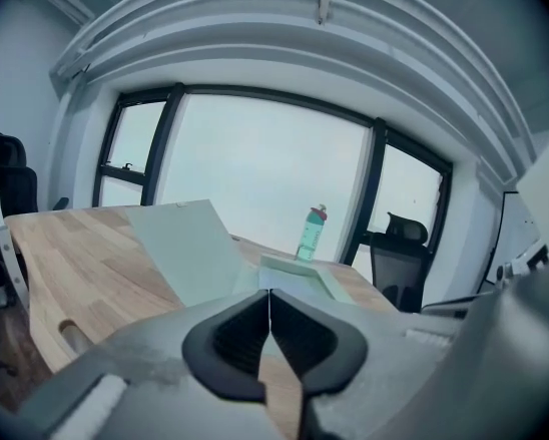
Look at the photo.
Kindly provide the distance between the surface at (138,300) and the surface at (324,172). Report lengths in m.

Roughly 1.134 m.

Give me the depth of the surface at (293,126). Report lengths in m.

Roughly 0.993 m.

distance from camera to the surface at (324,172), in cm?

Roughly 102.6 cm.

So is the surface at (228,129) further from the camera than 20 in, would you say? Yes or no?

Yes.

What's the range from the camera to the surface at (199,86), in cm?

Roughly 91.1 cm.

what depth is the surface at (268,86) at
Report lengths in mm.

Roughly 877 mm.

